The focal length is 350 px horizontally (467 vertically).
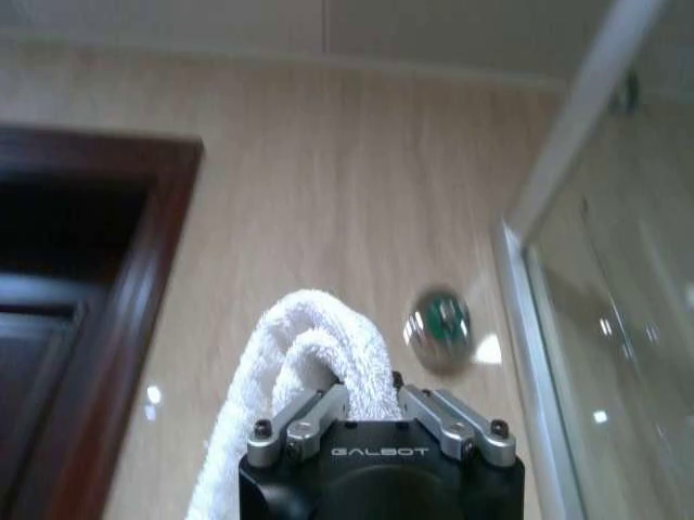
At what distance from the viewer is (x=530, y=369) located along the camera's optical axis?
46.0 cm

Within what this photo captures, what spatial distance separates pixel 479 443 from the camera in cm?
13.0

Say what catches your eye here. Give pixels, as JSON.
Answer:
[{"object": "towel", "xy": [321, 347]}]

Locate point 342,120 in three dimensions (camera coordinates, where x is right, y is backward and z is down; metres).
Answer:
(-0.017, -0.675, -0.206)

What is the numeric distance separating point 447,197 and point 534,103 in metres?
0.30

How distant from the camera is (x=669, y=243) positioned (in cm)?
33.6

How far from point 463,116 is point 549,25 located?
201 mm

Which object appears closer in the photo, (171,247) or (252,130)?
(171,247)

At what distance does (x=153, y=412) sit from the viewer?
423 millimetres

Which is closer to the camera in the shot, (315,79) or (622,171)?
(622,171)

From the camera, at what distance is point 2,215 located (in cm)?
59.3

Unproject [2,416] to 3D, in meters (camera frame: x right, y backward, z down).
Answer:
(-0.506, -0.510, 0.166)

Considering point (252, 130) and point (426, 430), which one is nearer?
point (426, 430)

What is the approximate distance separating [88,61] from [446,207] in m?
0.75

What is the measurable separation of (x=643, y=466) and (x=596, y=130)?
0.28 m

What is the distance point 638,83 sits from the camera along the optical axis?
13.59 inches

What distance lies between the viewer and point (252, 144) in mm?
630

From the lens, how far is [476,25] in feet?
2.24
